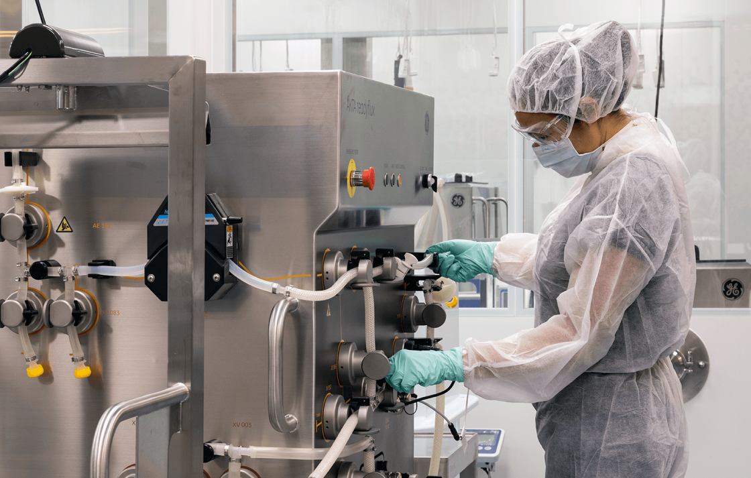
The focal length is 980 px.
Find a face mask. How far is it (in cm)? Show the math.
Pixel: (566, 158)
Opposite edges: (532, 149), (596, 163)
Size in pixels = sqrt((596 - 532)**2 + (163 - 149)**2) = 66 px
Physical size ~ 14.7 cm
Depth = focal length * physical size / size in pixels = 980 * 14.7 / 66 = 218.3 cm
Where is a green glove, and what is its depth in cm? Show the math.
Pixel: (424, 369)
Opposite edges: (386, 375), (463, 363)
Size in pixels = sqrt((463 - 386)**2 + (375 - 363)**2) = 78 px
Physical size ~ 16.7 cm
Depth = focal length * physical size / size in pixels = 980 * 16.7 / 78 = 209.8 cm
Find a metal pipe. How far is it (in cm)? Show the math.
Pixel: (279, 366)
Opposite edges: (279, 431), (280, 300)
Size in pixels = sqrt((280 - 279)**2 + (431 - 300)**2) = 131 px
Physical size ~ 23.0 cm
Depth = focal length * physical size / size in pixels = 980 * 23.0 / 131 = 172.1 cm
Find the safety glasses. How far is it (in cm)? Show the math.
Pixel: (544, 131)
Opposite edges: (519, 133), (567, 127)
Size in pixels = sqrt((567 - 519)**2 + (133 - 127)**2) = 48 px
Physical size ~ 10.7 cm
Depth = focal length * physical size / size in pixels = 980 * 10.7 / 48 = 218.5 cm
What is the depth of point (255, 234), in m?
1.821
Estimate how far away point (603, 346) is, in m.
2.043
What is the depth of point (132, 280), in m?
1.889
